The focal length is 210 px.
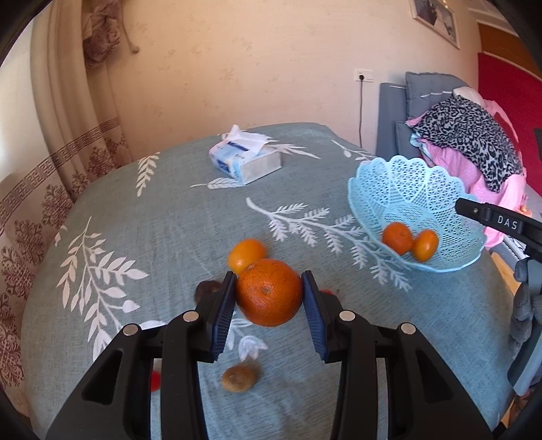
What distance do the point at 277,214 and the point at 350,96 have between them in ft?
4.329

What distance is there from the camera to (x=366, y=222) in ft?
0.841

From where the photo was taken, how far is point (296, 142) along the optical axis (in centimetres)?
49.7

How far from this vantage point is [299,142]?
0.498 meters

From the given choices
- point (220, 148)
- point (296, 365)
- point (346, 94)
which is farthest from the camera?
point (346, 94)

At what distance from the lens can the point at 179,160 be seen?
0.459m

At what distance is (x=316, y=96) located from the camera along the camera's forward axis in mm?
1100

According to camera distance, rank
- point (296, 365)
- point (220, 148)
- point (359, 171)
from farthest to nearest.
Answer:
point (220, 148) → point (359, 171) → point (296, 365)

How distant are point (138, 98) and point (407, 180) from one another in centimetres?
119.2

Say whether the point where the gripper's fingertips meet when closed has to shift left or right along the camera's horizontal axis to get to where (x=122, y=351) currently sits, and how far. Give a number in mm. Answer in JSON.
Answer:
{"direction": "left", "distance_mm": 50}

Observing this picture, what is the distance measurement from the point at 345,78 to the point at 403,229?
4.393ft

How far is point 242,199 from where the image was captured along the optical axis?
0.339 metres

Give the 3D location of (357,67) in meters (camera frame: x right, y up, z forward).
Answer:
(0.598, 1.055, 1.020)

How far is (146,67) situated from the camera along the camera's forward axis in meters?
0.699

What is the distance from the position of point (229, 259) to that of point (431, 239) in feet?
0.805

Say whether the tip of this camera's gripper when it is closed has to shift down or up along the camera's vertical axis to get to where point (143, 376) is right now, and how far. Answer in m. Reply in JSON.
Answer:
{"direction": "down", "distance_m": 0.018}

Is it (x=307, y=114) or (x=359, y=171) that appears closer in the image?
(x=359, y=171)

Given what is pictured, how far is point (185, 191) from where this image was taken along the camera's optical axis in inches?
14.79

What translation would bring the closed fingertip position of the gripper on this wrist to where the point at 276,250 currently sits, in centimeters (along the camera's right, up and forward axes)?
(1.1, 0.1, 12.9)

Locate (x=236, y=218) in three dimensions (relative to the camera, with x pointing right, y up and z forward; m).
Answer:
(-0.048, 0.008, 0.309)

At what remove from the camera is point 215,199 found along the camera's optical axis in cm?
34.4

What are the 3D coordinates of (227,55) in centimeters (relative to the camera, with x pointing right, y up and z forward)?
(-21.3, 88.2, 81.0)

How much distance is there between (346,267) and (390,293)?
63 mm

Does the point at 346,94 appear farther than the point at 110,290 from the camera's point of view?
Yes

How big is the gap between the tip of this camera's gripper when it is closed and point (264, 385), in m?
0.108

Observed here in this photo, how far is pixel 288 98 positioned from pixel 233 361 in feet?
4.123
